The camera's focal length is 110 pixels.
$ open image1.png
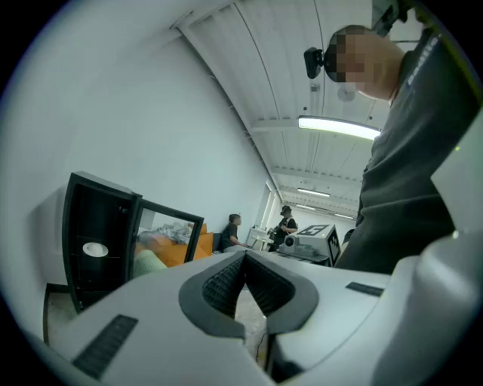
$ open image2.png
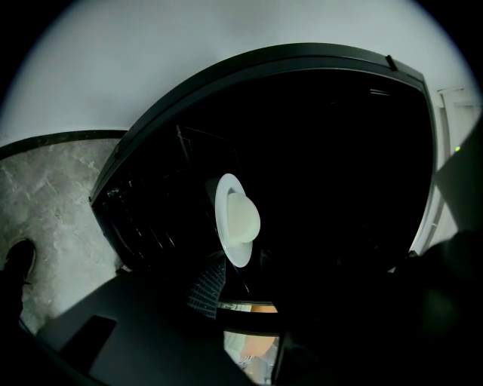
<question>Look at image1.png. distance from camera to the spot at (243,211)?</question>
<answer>8.6 feet, roughly.</answer>
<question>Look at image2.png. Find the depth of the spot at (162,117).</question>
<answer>The depth is 0.3 feet.</answer>
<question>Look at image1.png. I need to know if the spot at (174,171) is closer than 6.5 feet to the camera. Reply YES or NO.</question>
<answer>YES</answer>
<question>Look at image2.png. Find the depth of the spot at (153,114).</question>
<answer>0.3 feet, roughly.</answer>
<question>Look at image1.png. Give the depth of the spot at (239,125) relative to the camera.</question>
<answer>6.4 feet, roughly.</answer>
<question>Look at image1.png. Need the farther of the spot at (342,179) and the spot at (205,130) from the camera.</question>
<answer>The spot at (342,179) is the farther one.</answer>
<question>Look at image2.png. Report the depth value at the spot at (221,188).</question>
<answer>The spot at (221,188) sits about 0.5 feet away.</answer>
